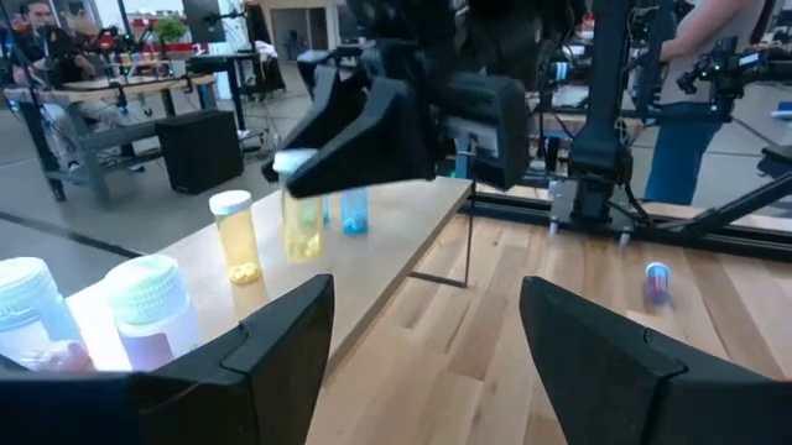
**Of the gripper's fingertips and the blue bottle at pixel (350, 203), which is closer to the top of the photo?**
the blue bottle at pixel (350, 203)

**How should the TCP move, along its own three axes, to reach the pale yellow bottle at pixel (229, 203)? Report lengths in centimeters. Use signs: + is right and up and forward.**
[-12.3, -2.2, 15.8]

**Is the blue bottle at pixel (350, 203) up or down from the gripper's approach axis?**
down

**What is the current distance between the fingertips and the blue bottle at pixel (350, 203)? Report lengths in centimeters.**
24.7

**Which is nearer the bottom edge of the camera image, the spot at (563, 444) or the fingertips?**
the spot at (563, 444)

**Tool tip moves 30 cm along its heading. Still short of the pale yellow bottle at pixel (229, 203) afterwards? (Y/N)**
N

